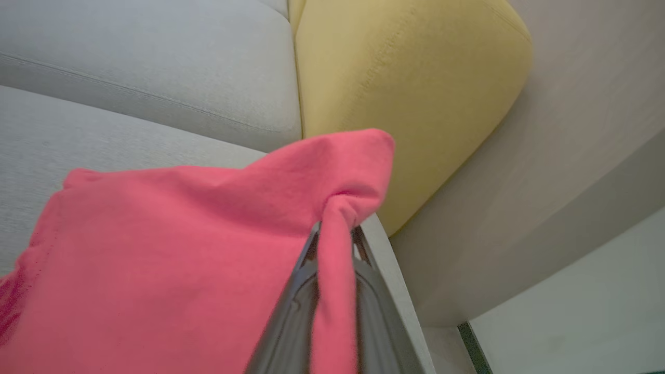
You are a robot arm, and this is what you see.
> Checking: how far is point column 398, row 249 from my camera right now? A rough figure will do. Write numbers in words.
sixty-seven centimetres
> Which one is closer to the lens, point column 513, row 79 or point column 136, row 19, in this image?
point column 513, row 79
> Any idea how far point column 68, row 44 is from point column 513, row 79? A rough figure will do. Write numbers in words.
seventy centimetres
> How far apart are point column 136, row 19 and point column 488, row 198 in real space, point to point? A rough figure will do. Write numbers in words.
seventy-eight centimetres
> What is the depth value of point column 488, row 198? A rough figure will do. Write numbers in words.
forty-nine centimetres
> Tell me how far into the scene point column 335, row 89 sits, measured from the camera. A rough figure will do. Write numbers in words.
forty-five centimetres
